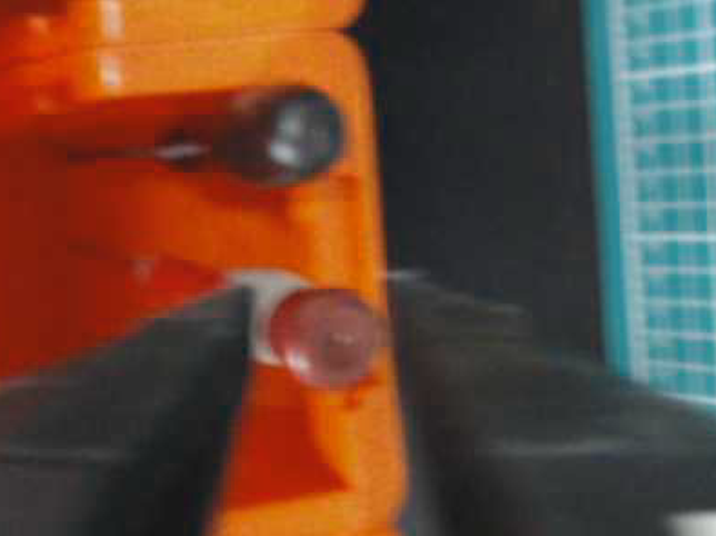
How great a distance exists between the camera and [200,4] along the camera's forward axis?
0.731 ft

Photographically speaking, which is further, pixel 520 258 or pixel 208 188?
pixel 520 258

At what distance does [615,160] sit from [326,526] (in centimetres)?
17.6

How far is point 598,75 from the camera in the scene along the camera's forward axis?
367mm

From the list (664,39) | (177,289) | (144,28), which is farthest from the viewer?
(664,39)

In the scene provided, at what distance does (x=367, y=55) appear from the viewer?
0.438 meters

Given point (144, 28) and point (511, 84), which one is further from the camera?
point (511, 84)

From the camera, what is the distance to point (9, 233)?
344mm

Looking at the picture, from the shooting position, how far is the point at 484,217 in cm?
40.8

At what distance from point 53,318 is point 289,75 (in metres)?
0.157

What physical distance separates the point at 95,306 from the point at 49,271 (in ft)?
0.059

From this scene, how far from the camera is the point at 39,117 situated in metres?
0.259

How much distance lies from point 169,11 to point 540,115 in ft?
0.626

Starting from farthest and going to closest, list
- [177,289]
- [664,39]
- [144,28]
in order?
1. [664,39]
2. [177,289]
3. [144,28]

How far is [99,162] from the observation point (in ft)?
1.121

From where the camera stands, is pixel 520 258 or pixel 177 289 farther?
pixel 520 258

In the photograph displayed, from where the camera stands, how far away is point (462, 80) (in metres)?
0.407

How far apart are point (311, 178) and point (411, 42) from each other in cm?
22.0

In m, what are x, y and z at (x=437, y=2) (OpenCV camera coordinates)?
(0.028, -0.094, 0.411)

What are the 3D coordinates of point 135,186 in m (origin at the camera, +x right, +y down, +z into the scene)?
(-0.066, -0.024, 0.339)

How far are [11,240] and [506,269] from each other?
0.167 meters

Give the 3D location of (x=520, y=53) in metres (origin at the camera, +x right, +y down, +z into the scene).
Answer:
(0.054, -0.072, 0.388)

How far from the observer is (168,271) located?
284 mm
